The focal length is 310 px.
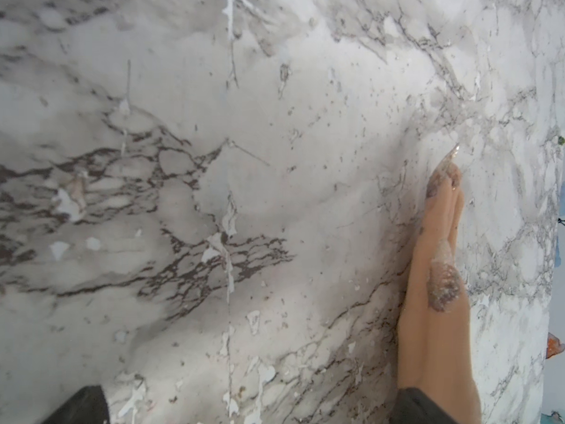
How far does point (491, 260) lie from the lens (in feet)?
1.078

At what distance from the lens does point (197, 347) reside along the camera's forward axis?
0.112 meters

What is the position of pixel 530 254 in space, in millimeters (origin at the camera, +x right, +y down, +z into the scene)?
(299, 49, 425)

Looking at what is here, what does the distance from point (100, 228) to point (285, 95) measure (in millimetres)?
88

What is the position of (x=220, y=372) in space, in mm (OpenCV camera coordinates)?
(-25, 59, 120)

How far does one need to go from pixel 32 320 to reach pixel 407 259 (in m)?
0.202

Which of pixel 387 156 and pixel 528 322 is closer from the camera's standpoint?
pixel 387 156

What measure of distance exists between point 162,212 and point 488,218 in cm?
31.2

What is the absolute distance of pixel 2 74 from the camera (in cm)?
7.1

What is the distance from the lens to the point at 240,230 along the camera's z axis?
123 millimetres

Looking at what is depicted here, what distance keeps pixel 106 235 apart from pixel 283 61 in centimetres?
9.5

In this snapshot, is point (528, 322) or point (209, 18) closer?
point (209, 18)

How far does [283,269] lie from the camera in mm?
140

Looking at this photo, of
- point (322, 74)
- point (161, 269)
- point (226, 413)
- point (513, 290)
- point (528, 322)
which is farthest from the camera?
point (528, 322)

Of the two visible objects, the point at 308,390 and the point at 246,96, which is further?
the point at 308,390

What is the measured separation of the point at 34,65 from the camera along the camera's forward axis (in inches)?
2.96

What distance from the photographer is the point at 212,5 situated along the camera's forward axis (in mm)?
109

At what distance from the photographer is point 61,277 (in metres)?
0.081

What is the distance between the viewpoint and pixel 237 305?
12.4 cm

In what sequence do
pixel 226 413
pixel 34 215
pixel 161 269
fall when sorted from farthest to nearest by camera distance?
1. pixel 226 413
2. pixel 161 269
3. pixel 34 215

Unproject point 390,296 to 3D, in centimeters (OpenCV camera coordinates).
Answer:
(6.6, 5.0, 20.5)

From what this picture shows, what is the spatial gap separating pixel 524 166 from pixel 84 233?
43.8 centimetres

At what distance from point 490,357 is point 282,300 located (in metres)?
0.315
